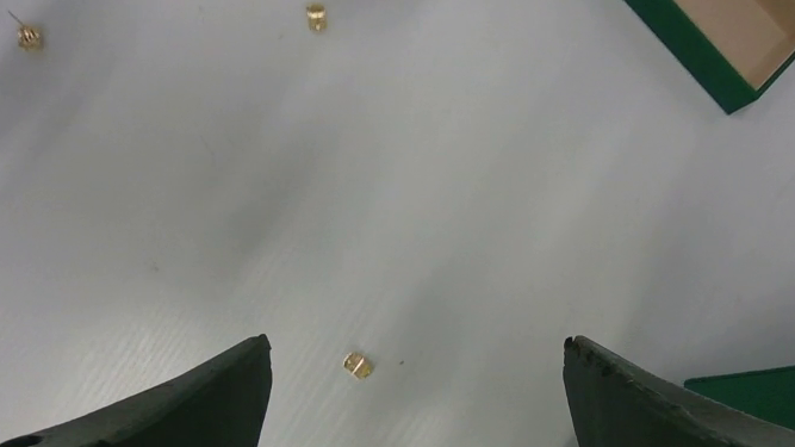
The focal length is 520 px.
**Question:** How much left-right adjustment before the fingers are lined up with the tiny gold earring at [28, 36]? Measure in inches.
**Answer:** left: 7.6 in

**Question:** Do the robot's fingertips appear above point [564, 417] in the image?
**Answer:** yes

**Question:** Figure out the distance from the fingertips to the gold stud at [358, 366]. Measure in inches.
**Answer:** 4.9 in

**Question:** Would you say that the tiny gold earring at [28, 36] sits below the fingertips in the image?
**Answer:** no

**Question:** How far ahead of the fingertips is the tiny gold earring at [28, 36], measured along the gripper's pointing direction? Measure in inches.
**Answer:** 6.9 in

